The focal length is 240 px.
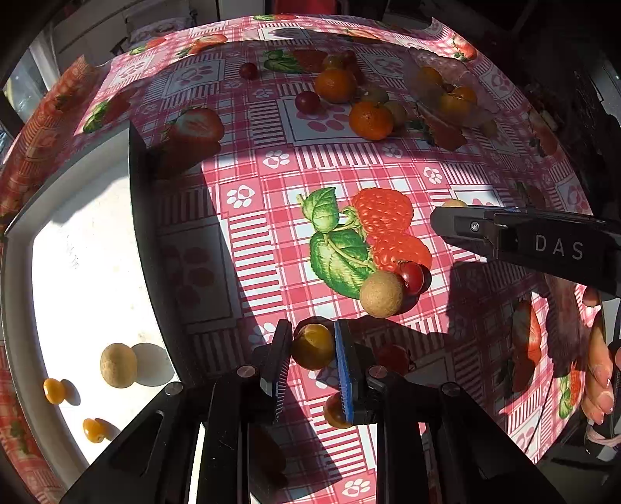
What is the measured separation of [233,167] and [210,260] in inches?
2.83

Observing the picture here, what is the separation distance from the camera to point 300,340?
11.1cm

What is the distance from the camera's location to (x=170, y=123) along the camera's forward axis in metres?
0.167

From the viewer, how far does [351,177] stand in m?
0.167

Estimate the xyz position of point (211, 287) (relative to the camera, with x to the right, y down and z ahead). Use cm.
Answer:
(-6.1, 1.4, 13.5)

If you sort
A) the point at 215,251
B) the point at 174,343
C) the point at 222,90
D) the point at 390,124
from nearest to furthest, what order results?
1. the point at 174,343
2. the point at 215,251
3. the point at 390,124
4. the point at 222,90

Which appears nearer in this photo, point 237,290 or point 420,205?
point 237,290

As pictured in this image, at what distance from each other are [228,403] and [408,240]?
146 millimetres

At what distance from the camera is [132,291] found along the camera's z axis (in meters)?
0.124

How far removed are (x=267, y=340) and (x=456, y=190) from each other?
193mm

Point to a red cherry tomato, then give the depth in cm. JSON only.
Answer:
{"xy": [412, 275], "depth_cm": 13.3}

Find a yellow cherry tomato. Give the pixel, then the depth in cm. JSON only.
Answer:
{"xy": [313, 346], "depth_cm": 10.8}

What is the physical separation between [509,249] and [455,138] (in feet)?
0.660

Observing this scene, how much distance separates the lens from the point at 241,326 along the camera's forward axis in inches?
5.18

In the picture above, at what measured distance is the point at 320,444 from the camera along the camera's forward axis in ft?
0.383

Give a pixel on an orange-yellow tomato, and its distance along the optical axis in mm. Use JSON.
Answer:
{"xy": [335, 411], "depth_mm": 109}

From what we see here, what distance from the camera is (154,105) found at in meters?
0.174

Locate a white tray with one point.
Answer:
[23,310]

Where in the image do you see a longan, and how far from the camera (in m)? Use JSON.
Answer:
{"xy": [118, 365], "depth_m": 0.091}

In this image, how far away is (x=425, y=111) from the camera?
0.680 ft

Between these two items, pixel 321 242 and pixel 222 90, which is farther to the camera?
pixel 222 90

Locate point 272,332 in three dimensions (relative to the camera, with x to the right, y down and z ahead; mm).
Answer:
(-23, 39, 133)
